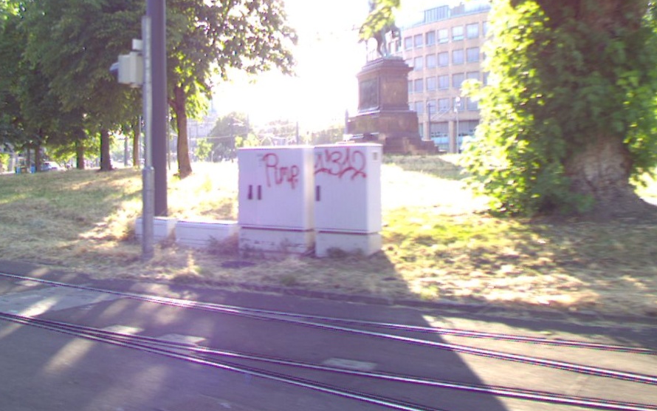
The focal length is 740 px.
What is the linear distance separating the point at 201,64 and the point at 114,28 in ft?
10.3

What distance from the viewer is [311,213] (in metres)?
9.79

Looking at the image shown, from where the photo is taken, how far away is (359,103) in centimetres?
4734

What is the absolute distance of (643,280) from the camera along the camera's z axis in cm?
727

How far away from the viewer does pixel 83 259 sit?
10.1 m

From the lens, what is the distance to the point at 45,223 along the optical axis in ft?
43.2

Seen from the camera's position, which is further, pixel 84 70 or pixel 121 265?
pixel 84 70

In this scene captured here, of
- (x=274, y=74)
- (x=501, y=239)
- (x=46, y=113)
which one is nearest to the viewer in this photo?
(x=501, y=239)

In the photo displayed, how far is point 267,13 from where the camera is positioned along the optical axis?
25.8m

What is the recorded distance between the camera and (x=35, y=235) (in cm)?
1229

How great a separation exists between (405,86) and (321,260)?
3669 centimetres

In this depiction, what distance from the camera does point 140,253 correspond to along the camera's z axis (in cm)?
1001

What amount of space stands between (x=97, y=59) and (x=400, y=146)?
908 inches

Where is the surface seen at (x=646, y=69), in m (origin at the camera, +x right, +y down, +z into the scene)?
(4.02, -1.70, 9.77)

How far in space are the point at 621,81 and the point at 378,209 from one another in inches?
152

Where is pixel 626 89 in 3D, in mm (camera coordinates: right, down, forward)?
(3876, -1503, 10037)

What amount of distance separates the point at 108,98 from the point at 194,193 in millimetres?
9572

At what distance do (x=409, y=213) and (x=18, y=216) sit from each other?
8011mm

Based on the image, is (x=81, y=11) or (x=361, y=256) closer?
(x=361, y=256)

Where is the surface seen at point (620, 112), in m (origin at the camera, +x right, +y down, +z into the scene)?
(3.85, -1.22, 10.17)

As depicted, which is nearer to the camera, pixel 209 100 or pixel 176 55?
pixel 176 55

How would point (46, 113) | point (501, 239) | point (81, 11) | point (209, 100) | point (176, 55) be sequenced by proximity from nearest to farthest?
point (501, 239) → point (81, 11) → point (176, 55) → point (209, 100) → point (46, 113)

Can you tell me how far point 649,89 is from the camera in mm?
9581
